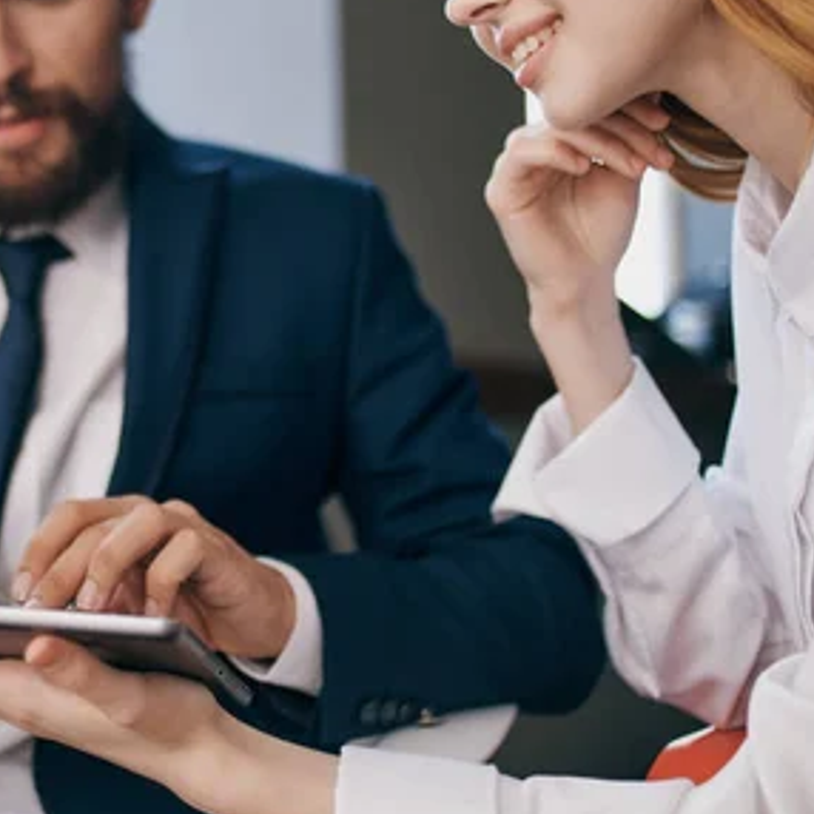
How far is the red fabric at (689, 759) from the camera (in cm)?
126.4
